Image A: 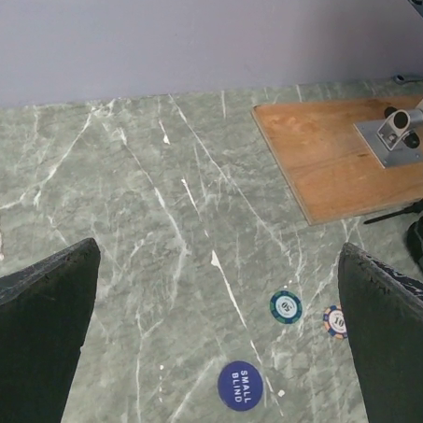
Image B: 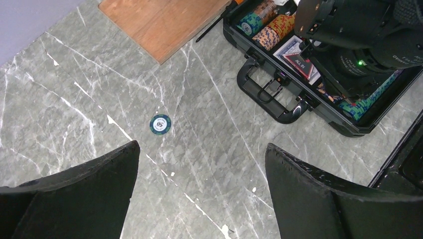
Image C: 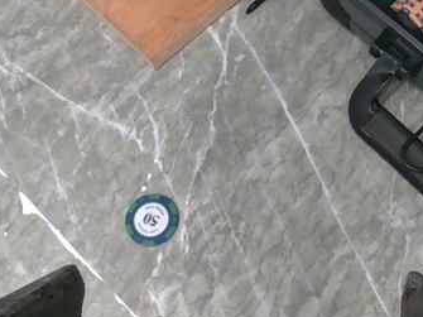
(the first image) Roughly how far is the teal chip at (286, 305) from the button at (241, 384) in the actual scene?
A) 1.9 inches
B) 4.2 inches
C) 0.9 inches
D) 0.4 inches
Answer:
B)
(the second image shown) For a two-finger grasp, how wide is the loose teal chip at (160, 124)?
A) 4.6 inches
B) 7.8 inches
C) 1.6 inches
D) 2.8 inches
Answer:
C)
